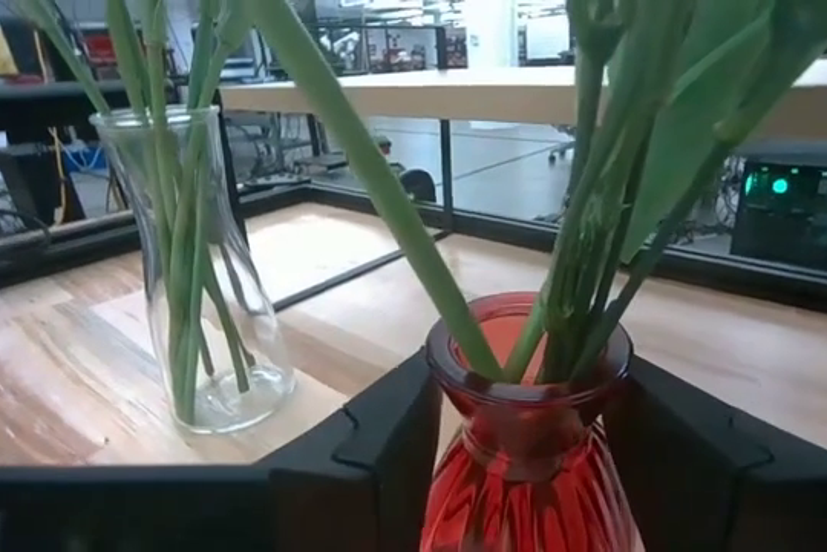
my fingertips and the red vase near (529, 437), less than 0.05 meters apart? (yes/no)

yes

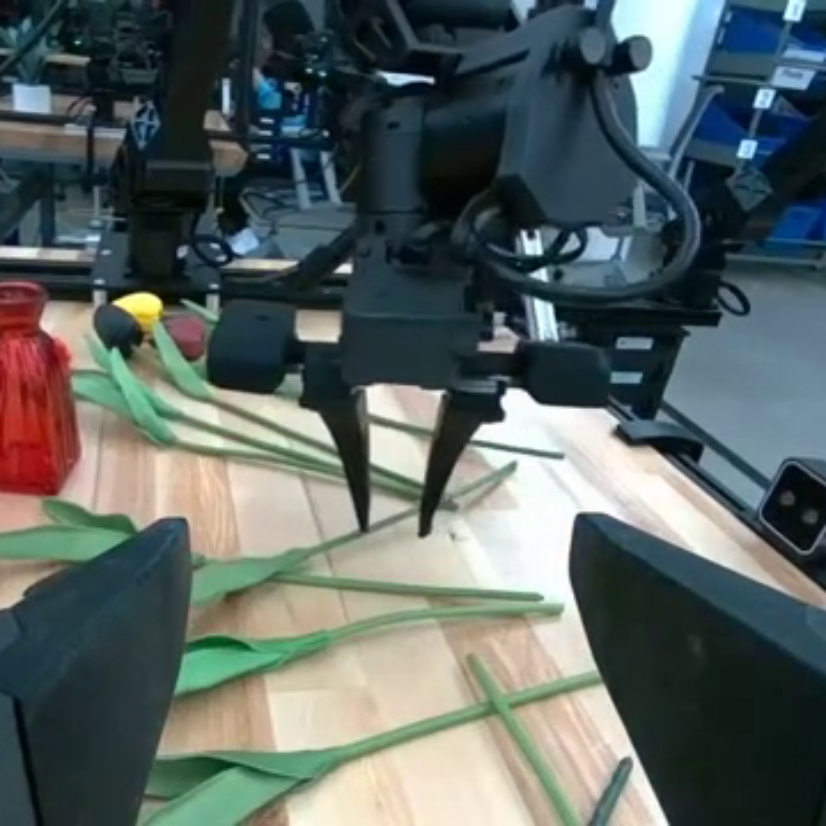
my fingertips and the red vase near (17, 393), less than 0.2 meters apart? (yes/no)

no

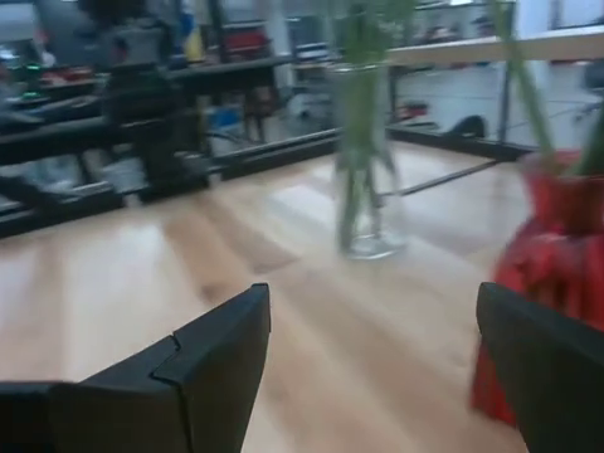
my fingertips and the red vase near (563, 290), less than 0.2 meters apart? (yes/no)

yes

